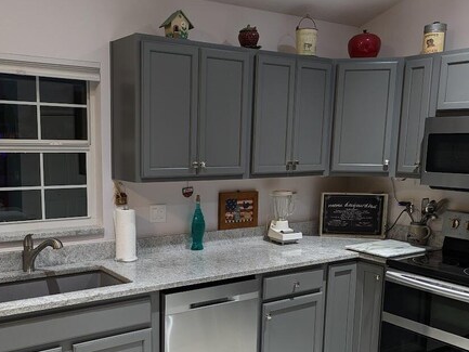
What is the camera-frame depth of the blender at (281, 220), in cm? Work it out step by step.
Edge pixels: (279, 190), (285, 244)
True size across the view ≈ 38.2 cm
Size in the image = √((285 - 279)² + (244 - 190)²) = 54 px
Focal length ≈ 500 px
Distance = focal length × true size / size in the image = 500 × 38.2 / 54 = 353.7 cm
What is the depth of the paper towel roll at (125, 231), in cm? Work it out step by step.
Edge pixels: (124, 207), (126, 262)
True size across the view ≈ 31.9 cm
Size in the image = √((126 - 124)² + (262 - 207)²) = 55 px
Distance = focal length × true size / size in the image = 500 × 31.9 / 55 = 290.0 cm
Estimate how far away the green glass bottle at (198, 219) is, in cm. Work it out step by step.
Edge pixels: (199, 195), (197, 250)
True size across the view ≈ 36.2 cm
Size in the image = √((199 - 197)² + (250 - 195)²) = 55 px
Distance = focal length × true size / size in the image = 500 × 36.2 / 55 = 329.1 cm
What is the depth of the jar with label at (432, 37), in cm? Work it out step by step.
Edge pixels: (434, 21), (434, 53)
True size across the view ≈ 20.3 cm
Size in the image = 53 - 21 = 32 px
Distance = focal length × true size / size in the image = 500 × 20.3 / 32 = 317.2 cm
